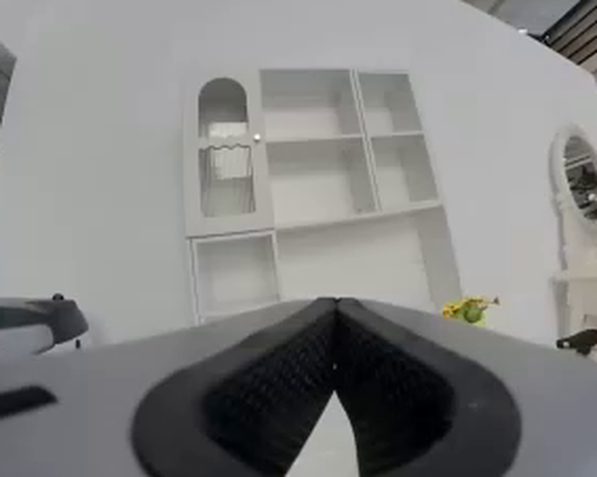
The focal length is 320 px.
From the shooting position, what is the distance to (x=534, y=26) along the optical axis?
4.495 metres

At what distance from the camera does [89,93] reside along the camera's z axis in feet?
4.260

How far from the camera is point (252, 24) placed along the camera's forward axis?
1.427 metres

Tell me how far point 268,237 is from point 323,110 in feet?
2.337

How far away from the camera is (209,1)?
1.413 m

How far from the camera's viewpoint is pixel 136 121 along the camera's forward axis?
1.320 meters

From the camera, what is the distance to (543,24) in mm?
4391

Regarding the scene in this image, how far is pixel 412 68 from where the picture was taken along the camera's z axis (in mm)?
1512

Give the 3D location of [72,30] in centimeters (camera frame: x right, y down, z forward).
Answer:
(-126.3, -101.1, 130.9)

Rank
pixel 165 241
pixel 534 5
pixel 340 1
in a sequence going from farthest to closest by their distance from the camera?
pixel 534 5 > pixel 340 1 > pixel 165 241

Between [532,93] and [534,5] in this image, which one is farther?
[534,5]

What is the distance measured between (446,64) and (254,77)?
1182 millimetres

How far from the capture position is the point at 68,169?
1264mm

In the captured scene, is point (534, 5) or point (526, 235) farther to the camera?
point (534, 5)

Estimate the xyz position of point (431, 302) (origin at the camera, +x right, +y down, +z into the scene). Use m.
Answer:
(0.620, 0.327, 1.476)

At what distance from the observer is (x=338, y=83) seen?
1338mm

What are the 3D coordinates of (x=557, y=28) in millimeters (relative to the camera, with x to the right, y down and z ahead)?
(3947, -2971, 3158)

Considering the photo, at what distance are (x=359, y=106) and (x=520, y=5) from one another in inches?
236.21

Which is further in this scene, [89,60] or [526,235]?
[526,235]

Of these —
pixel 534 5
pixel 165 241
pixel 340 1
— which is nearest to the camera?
pixel 165 241

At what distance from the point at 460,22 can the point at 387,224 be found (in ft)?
4.862

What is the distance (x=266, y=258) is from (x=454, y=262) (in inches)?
30.98

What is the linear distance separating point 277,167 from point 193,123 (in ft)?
1.426
